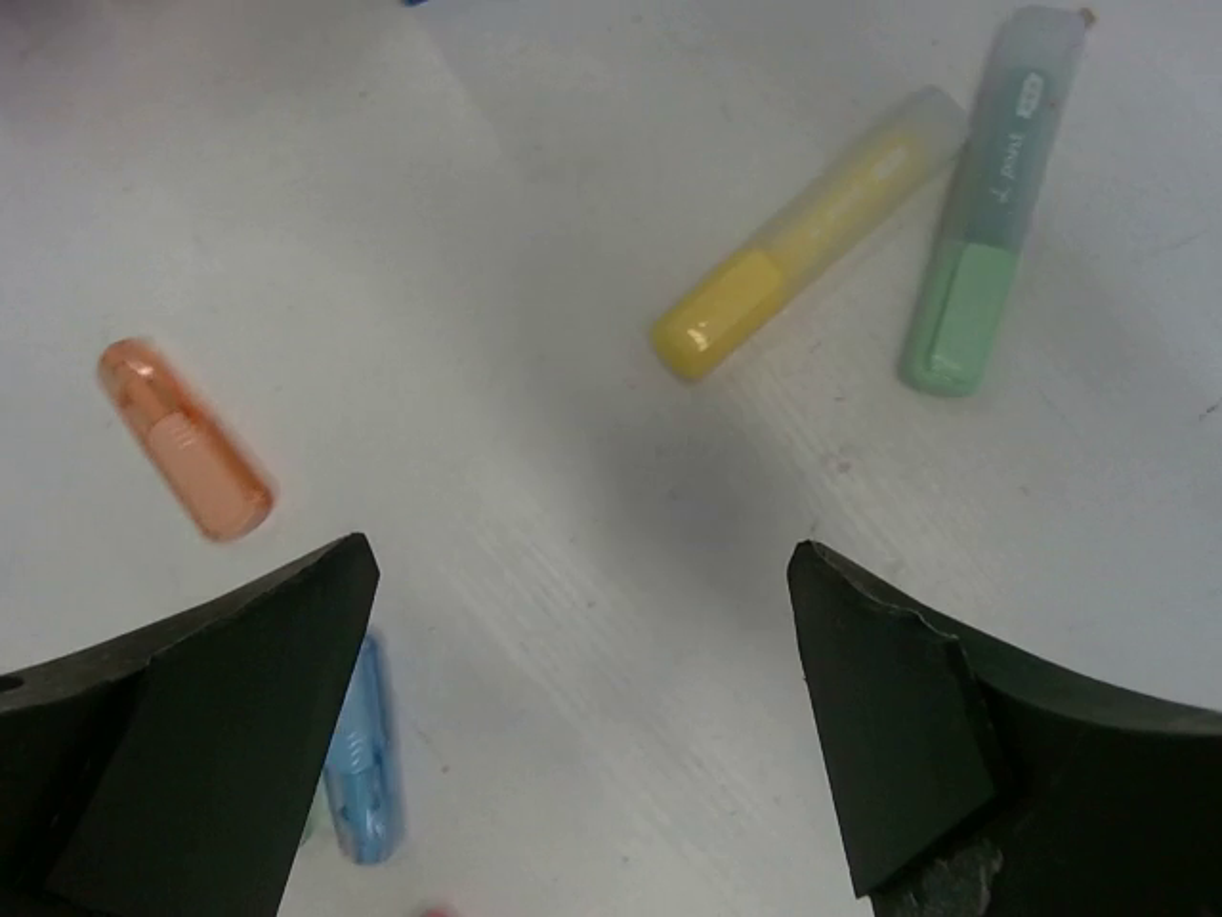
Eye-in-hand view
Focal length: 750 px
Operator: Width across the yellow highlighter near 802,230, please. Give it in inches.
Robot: Something like 0.9 in.
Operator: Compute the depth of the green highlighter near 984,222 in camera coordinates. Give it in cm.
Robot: Its depth is about 22.7 cm.
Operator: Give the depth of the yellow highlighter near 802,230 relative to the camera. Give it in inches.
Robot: 9.3 in or so.
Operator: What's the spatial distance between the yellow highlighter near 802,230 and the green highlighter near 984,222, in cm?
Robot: Approximately 5.4 cm.
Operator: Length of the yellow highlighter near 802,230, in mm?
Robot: I make the yellow highlighter near 802,230 about 121 mm.
